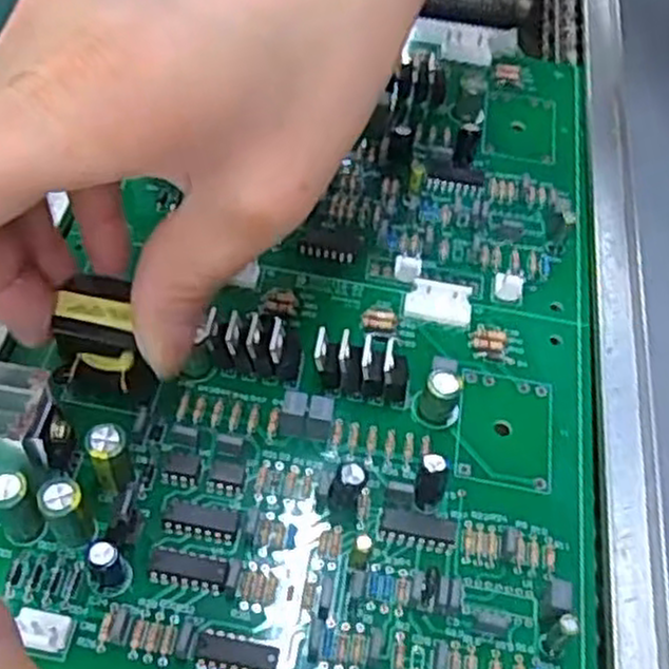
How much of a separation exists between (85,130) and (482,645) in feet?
0.468

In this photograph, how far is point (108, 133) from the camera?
0.478 ft

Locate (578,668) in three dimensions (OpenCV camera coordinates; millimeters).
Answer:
(57, 79, 186)

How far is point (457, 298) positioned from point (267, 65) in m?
0.107

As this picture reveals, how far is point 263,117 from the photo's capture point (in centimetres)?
16.1

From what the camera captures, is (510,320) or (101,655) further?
(510,320)

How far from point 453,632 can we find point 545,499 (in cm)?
4.5

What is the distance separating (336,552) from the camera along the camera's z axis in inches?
7.74

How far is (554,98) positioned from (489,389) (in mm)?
139

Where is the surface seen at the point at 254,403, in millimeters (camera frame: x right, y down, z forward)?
(-22, 20, 220)

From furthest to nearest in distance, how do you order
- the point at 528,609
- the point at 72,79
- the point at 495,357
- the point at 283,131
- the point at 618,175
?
the point at 618,175, the point at 495,357, the point at 528,609, the point at 283,131, the point at 72,79

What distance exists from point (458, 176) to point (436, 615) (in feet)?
0.500

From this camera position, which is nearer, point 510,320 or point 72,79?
point 72,79

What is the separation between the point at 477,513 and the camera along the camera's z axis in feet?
0.681

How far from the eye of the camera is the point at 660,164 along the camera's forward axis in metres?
0.290

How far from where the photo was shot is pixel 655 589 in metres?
0.191

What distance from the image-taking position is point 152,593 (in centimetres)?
18.5

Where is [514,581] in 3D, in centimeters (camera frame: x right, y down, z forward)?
(4.4, 6.2, 19.7)

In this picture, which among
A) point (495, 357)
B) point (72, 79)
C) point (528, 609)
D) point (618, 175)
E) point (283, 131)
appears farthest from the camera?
point (618, 175)

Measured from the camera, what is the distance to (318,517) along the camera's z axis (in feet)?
0.662

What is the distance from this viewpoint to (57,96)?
0.468 feet

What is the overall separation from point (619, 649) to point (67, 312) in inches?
6.23

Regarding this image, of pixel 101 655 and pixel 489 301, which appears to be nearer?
pixel 101 655
